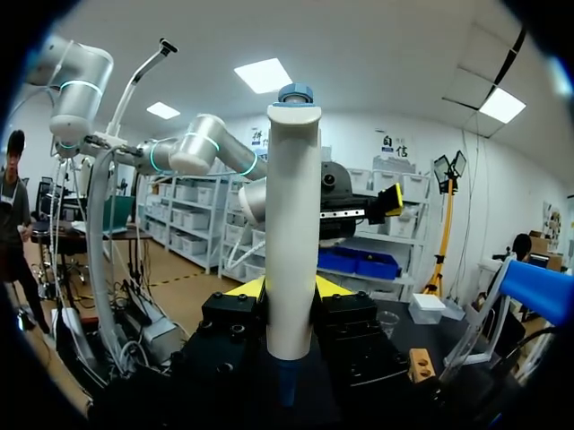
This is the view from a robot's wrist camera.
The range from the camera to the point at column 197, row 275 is 2230 mm.
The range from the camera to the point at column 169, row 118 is 3234 mm.
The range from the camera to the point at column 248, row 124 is 2999 mm.
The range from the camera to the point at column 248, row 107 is 2753 mm.
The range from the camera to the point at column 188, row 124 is 3577 mm.
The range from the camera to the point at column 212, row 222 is 2393 mm.
